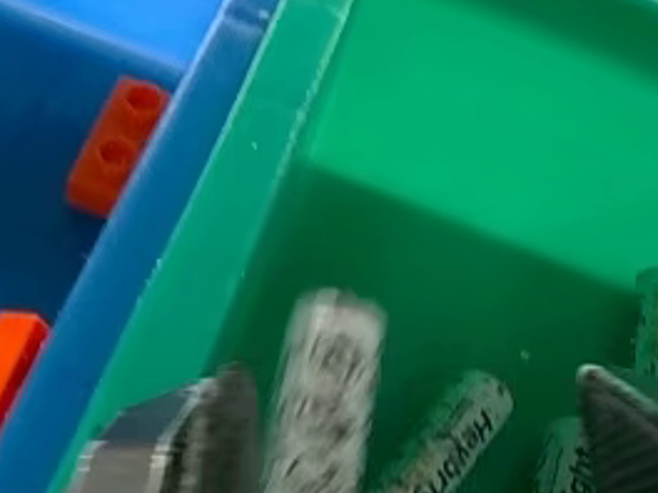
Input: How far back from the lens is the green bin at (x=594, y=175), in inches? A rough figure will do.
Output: 8
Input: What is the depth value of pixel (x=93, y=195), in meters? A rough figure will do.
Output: 0.21
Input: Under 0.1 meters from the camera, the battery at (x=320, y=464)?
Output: no
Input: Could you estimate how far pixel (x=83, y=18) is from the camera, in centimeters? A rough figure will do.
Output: 24
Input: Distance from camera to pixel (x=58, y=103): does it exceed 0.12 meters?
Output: yes
